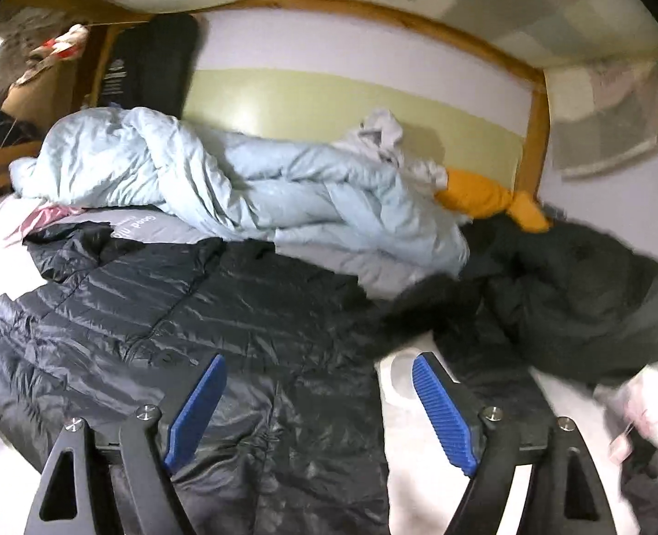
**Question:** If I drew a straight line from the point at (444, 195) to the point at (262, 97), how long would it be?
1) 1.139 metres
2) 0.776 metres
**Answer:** 2)

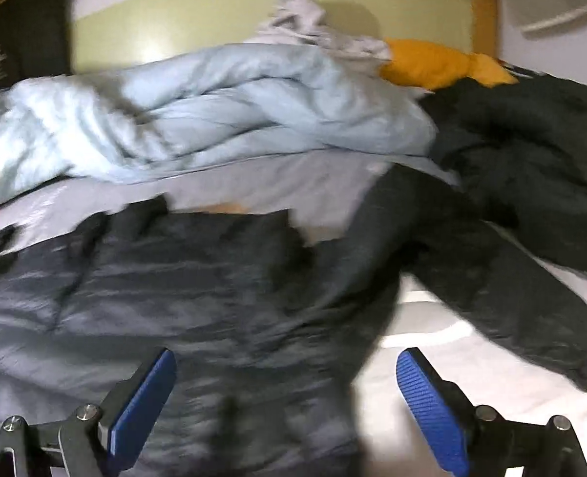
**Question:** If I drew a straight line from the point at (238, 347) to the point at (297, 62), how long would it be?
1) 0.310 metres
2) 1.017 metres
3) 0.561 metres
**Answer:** 3)

